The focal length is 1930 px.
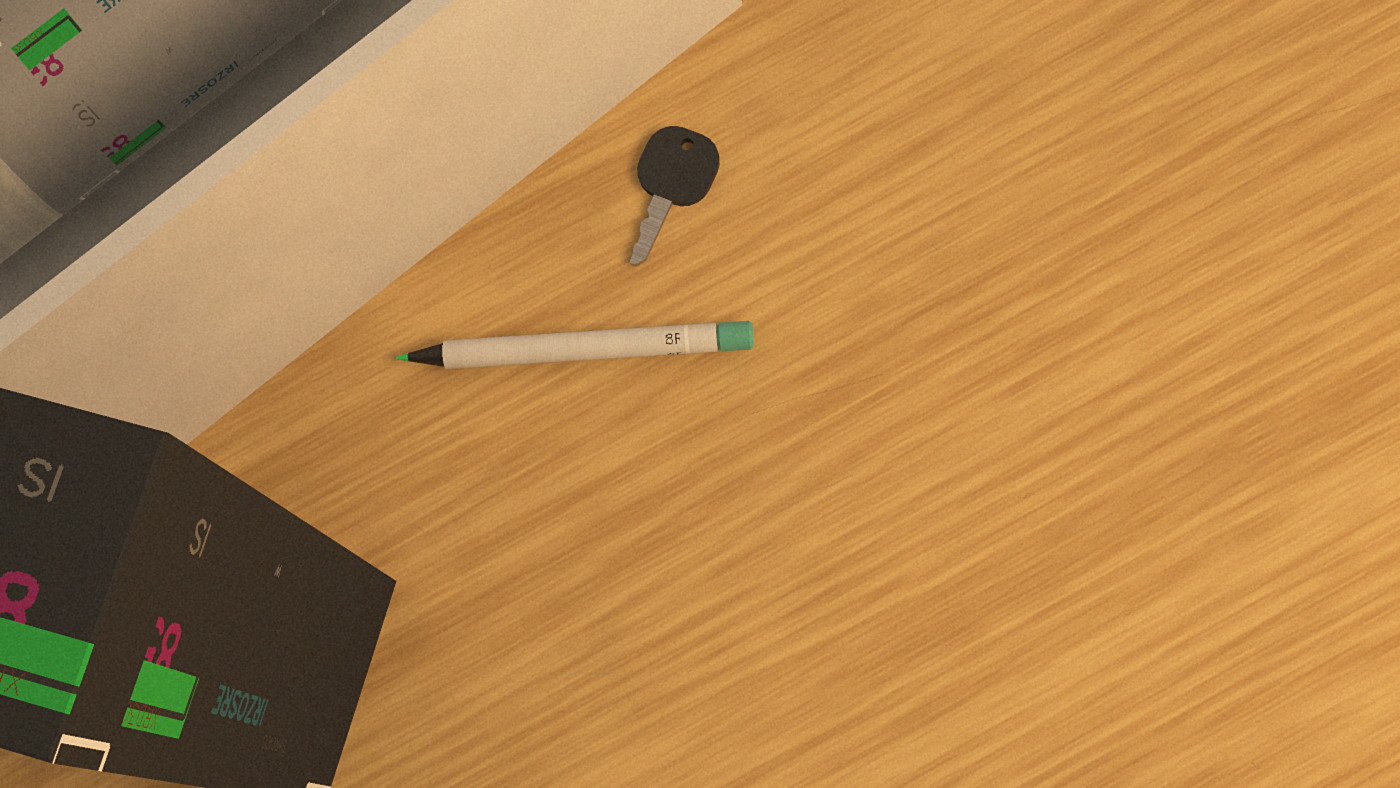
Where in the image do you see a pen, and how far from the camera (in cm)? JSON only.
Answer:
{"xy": [587, 345], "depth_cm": 58.3}

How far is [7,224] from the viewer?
56.9 cm

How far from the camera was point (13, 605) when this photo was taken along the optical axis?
0.385 m

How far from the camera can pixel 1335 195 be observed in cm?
58.3

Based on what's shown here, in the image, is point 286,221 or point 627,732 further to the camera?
point 627,732

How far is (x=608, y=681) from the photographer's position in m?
0.565

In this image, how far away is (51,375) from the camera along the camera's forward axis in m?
0.506

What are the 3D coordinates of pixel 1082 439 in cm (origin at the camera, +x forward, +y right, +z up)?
(57.1, 11.3, -1.3)

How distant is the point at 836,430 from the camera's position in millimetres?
578

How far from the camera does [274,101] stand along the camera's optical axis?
2.030ft

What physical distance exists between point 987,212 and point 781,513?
0.370ft

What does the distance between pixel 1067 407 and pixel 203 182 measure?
25.7 centimetres

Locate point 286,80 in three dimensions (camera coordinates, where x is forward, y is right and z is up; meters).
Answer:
(0.620, -0.133, 0.101)

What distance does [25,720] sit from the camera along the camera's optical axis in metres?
0.379

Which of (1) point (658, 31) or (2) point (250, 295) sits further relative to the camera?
(1) point (658, 31)

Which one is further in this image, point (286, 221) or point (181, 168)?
point (181, 168)

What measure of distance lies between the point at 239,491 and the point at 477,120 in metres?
0.160

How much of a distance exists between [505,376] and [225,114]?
0.128 meters
